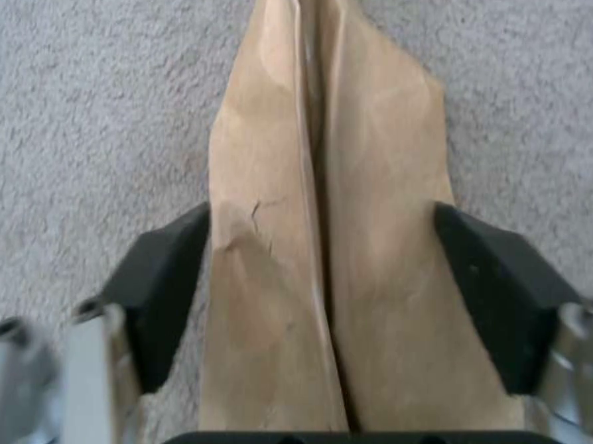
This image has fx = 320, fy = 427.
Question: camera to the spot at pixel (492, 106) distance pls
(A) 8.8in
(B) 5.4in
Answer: B

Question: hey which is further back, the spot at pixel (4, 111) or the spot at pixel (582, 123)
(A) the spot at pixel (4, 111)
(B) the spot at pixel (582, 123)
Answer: A

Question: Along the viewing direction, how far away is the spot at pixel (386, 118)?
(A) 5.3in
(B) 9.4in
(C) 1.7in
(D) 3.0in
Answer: A

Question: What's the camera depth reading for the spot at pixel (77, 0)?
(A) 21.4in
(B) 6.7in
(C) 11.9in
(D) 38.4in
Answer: B

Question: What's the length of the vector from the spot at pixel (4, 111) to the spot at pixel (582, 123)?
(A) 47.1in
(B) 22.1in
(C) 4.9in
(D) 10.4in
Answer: D

